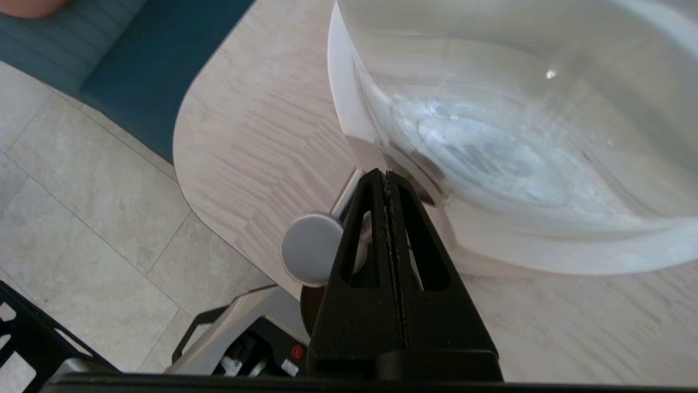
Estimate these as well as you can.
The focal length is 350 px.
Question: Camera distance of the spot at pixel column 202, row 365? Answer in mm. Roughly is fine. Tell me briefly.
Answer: It's roughly 923 millimetres from the lens.

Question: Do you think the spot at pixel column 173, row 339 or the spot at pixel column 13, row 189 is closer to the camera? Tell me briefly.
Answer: The spot at pixel column 173, row 339 sits closer.

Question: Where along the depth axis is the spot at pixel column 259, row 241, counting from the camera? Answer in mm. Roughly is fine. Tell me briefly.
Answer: Depth: 416 millimetres.

